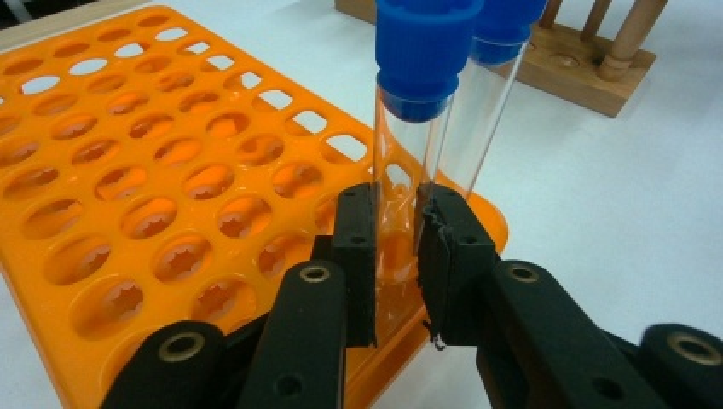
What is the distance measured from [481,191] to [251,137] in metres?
0.12

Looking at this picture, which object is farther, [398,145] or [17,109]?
[17,109]

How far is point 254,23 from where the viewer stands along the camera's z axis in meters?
0.31

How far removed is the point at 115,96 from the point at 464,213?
0.543ft

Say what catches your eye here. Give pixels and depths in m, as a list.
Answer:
- capped tube (406, 135): 0.062 m
- orange rack (127, 171): 0.137 m

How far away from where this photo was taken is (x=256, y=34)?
300 mm

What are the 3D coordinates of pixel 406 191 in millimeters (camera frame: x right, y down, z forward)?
(9, -3, 73)

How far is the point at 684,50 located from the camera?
0.28 m

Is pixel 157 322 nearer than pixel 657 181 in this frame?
Yes

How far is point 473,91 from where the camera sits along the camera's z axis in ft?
0.23

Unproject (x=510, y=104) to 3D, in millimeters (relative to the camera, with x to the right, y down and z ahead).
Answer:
(97, -65, 239)

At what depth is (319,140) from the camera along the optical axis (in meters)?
0.14

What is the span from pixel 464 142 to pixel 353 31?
260 millimetres

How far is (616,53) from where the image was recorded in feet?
0.72

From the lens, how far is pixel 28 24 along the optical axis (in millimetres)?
358

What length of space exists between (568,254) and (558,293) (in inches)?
4.67

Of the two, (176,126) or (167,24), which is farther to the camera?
(167,24)

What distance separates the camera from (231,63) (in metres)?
0.19
